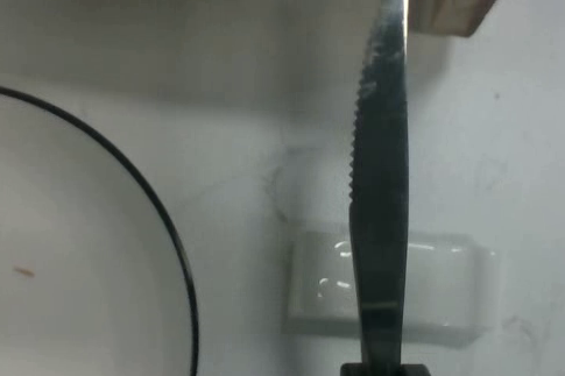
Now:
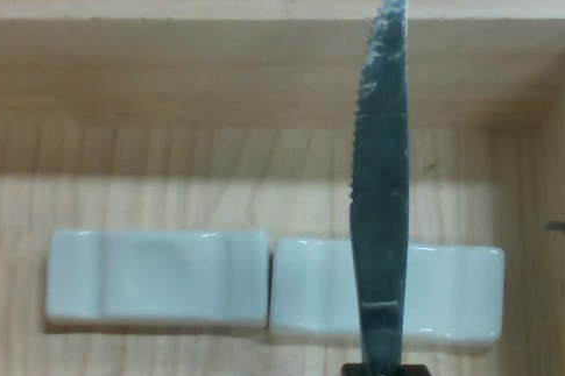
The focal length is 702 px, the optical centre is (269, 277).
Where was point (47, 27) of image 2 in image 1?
out of view
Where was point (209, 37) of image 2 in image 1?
out of view
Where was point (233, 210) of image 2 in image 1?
out of view
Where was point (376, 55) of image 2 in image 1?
moved
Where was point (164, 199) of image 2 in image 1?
out of view
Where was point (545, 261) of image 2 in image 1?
out of view
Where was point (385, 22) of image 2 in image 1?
moved
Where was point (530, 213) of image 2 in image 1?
out of view
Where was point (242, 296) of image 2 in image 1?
out of view
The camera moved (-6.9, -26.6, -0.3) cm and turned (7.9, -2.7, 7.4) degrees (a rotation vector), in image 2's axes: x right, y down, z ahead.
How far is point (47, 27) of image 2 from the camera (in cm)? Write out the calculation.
Match in image 1: out of view, so can't triangulate
Depth: about 30.9 cm
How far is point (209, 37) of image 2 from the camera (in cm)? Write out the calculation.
Match in image 1: out of view, so can't triangulate
Depth: about 30.8 cm
